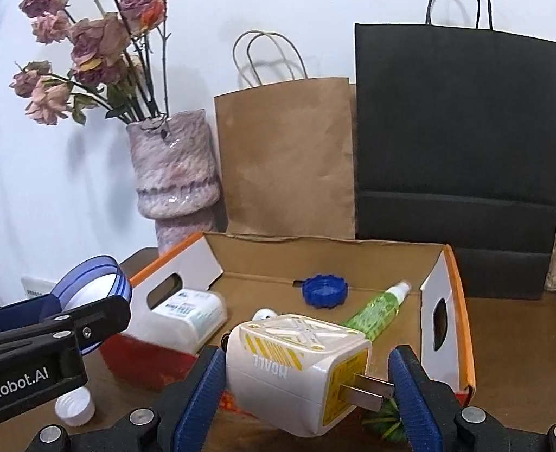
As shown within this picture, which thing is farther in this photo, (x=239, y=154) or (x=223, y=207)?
(x=223, y=207)

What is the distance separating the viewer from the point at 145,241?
65.9cm

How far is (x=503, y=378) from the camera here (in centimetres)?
22.7

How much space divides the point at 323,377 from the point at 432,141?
12.51 inches

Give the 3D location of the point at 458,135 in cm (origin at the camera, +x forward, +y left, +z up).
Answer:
(31.6, -19.3, 10.4)

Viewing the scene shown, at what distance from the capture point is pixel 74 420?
0.220m

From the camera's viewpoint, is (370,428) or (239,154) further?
(239,154)

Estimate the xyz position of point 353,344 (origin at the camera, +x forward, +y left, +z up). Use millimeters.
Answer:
(102, -25, -38)

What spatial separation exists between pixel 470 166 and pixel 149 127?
1.307 ft

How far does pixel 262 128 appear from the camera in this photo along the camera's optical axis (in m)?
0.444

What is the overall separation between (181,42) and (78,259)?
60.3cm

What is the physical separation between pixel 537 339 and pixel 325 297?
247 mm

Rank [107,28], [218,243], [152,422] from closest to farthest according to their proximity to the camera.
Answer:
1. [152,422]
2. [107,28]
3. [218,243]

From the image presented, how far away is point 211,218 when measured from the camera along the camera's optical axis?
0.515m

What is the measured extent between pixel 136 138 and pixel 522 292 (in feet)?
1.815

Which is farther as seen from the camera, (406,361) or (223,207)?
(223,207)

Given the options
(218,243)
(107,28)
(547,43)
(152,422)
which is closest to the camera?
(152,422)

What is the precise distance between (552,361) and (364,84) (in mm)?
355

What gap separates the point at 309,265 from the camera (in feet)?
1.367

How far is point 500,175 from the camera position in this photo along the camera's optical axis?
30.8 cm

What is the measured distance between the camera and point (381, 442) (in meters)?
0.192

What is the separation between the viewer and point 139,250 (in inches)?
24.36

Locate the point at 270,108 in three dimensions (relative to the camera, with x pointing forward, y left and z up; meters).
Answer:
(0.431, 0.011, 0.158)
